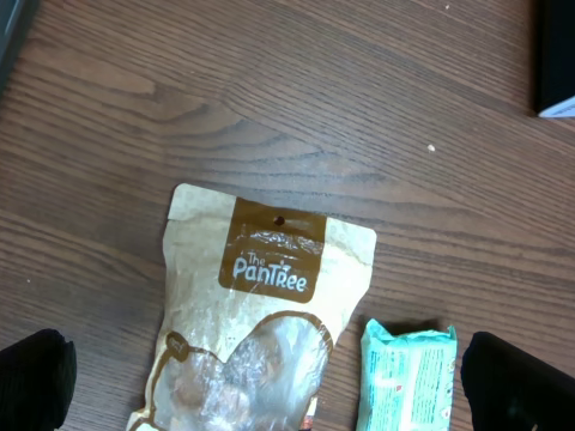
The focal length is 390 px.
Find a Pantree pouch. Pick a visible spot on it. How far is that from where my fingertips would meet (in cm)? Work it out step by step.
Where the fingertips would meet: pixel (253, 353), depth ≈ 9.5 cm
Pantree pouch: pixel (270, 265), depth ≈ 27.0 cm
Ahead = object depth - fingertip depth = 27.0 - 9.5 = 17.5 cm
Right of the fingertips ≈ 1.0 cm
Down from the fingertips ≈ 0.0 cm
Total distance = √(ahead² + right² + down²) = √(17.5² + 1.0² + 0.0²) = 17.5 cm
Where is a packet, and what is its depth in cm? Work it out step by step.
Position in the image: (407, 360)
Edges: (362, 375), (453, 381)
Apparent size = √((453 - 362)² + (381 - 375)²) = 91 px
Actual size ≈ 6.9 cm
Distance = focal length × actual size / apparent size = 390 × 6.9 / 91 = 29.6 cm
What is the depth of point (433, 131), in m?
0.310
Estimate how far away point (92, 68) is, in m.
0.275
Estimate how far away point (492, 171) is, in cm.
31.9
